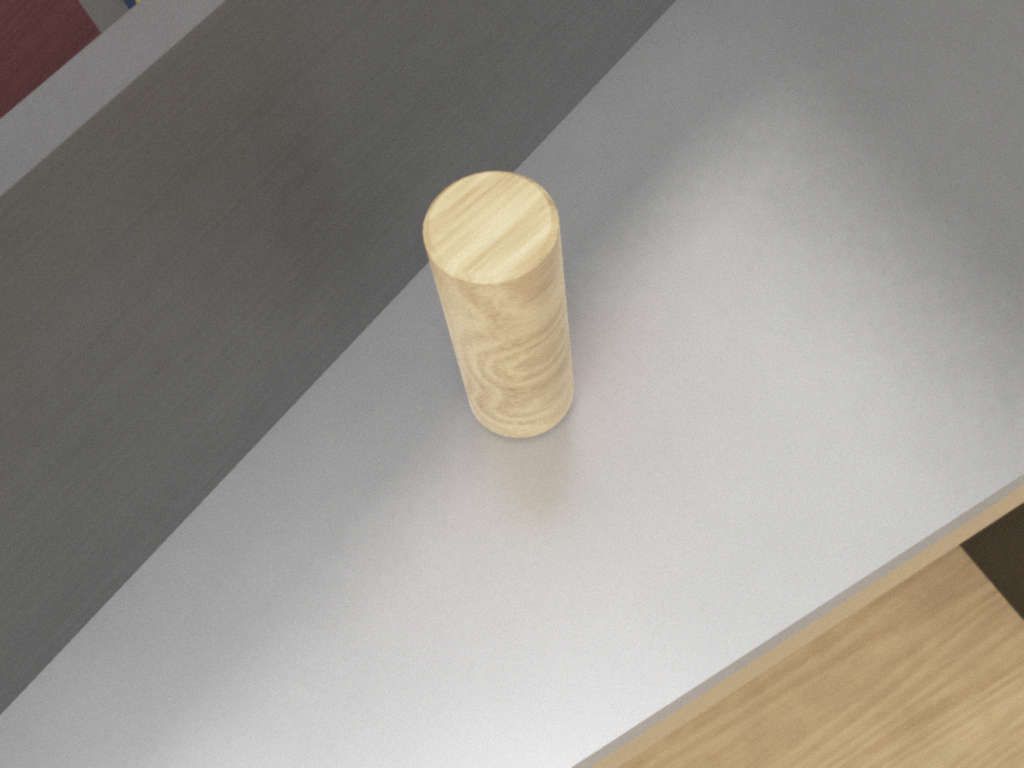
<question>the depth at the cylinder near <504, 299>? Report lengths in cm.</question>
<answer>22.7</answer>
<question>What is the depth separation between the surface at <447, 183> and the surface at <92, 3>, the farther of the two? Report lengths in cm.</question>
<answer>7.2</answer>
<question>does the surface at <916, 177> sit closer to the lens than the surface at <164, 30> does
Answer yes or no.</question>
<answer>no</answer>
